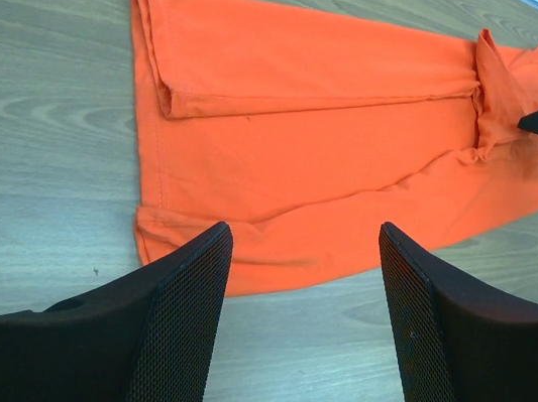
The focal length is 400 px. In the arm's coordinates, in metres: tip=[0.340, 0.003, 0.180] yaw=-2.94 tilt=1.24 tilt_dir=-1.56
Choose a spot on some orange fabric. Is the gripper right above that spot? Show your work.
Orange fabric: at (302, 126)
Spot straight below the gripper: (201, 263)
Offset right in the picture ~ 0.080 m
Offset up in the picture ~ 0.126 m
Picture right, in the arm's axes = (cos(yaw), sin(yaw)) = (cos(-2.94), sin(-2.94)) = (-0.980, -0.200)
Picture up, in the arm's axes = (-sin(yaw), cos(yaw)) = (0.200, -0.980)
Move = offset right * picture right + offset up * picture up = 0.080 * (-0.980, -0.200) + 0.126 * (0.200, -0.980) = (-0.053, -0.139) m
Goal = tip + move = (0.340, 0.003) + (-0.053, -0.139) = (0.287, -0.136) m
Length of the move = sqrt((-0.053)**2 + (-0.139)**2) = 0.149 m
Lined up (within 0.02 m)? 0.149 >= 0.02, so no
